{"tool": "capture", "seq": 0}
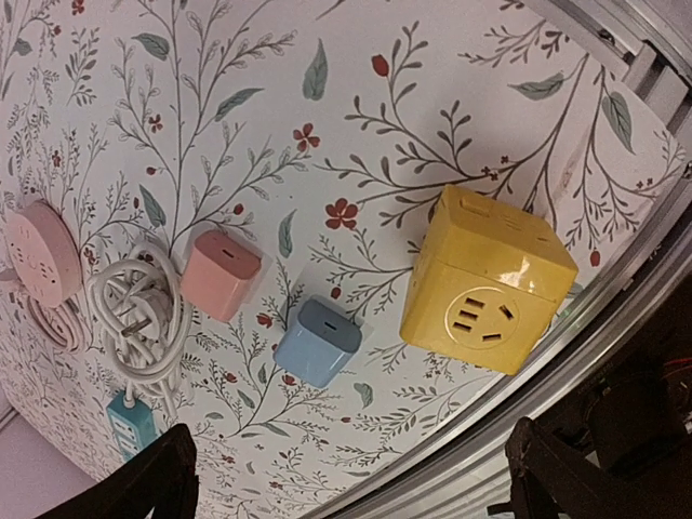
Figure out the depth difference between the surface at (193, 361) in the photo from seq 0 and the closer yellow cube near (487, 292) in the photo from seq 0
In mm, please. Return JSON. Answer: {"result_mm": 157}
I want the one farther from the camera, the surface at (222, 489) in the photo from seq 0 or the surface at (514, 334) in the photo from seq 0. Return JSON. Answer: {"result": "surface at (222, 489) in the photo from seq 0"}
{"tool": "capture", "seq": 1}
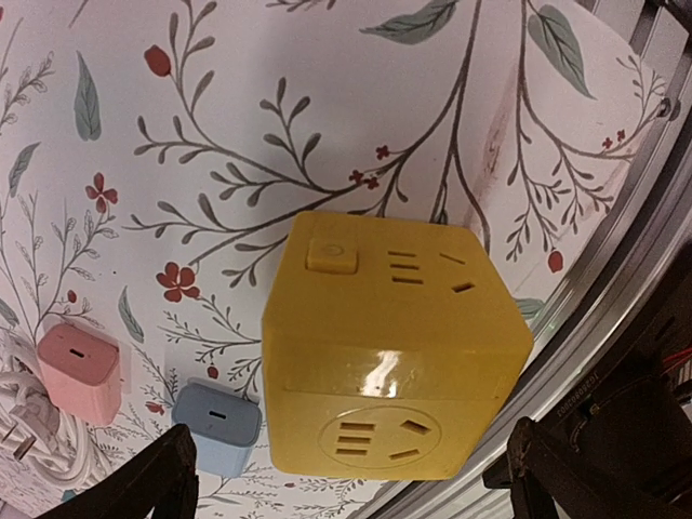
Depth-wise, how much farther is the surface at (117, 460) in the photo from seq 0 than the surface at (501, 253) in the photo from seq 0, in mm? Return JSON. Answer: {"result_mm": 376}
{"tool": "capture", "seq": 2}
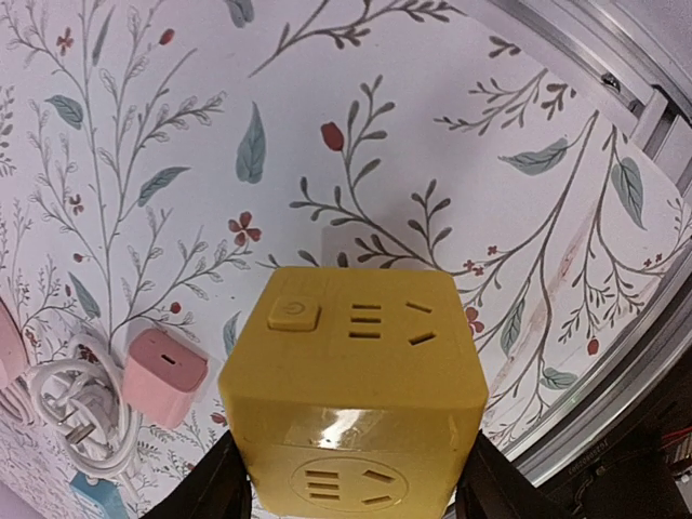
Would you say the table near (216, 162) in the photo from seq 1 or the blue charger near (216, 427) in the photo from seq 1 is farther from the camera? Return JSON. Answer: {"result": "blue charger"}
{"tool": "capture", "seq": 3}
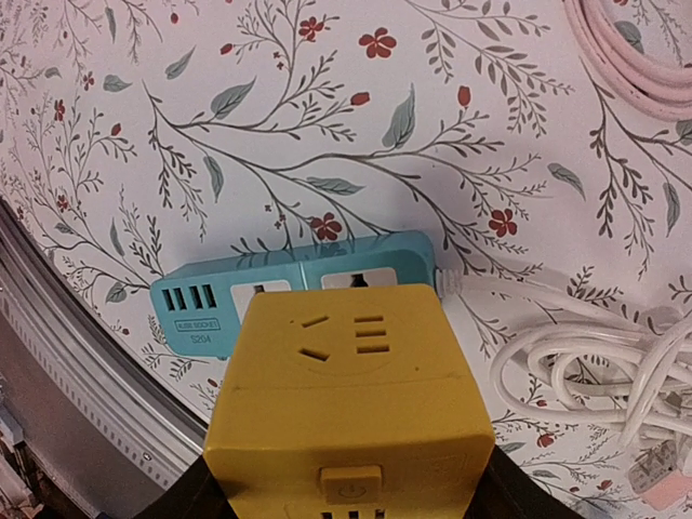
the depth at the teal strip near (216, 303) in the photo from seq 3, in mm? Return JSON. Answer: {"result_mm": 184}
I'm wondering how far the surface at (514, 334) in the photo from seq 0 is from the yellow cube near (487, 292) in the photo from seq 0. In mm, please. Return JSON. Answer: {"result_mm": 25}
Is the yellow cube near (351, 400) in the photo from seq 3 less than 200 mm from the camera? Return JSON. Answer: {"result": true}
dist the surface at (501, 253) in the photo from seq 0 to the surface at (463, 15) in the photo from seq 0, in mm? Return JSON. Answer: {"result_mm": 112}
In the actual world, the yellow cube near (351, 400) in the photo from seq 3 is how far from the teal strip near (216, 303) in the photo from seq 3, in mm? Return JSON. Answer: {"result_mm": 131}
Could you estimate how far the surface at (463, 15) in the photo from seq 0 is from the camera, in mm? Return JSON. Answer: {"result_mm": 141}
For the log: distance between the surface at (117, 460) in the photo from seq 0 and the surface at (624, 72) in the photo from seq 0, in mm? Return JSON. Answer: {"result_mm": 806}
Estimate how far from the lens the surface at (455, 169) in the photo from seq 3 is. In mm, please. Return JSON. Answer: {"result_mm": 165}
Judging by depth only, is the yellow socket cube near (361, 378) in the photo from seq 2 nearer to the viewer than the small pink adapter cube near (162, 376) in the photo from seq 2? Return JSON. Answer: {"result": true}
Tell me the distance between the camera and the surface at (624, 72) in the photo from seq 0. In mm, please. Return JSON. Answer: {"result_mm": 132}
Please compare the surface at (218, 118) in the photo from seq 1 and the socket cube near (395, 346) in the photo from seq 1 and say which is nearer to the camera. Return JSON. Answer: {"result": "socket cube near (395, 346) in the photo from seq 1"}
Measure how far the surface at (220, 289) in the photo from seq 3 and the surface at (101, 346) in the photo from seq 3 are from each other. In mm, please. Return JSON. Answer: {"result_mm": 194}
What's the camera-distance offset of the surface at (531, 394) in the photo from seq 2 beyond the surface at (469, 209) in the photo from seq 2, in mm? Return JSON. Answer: {"result_mm": 31}
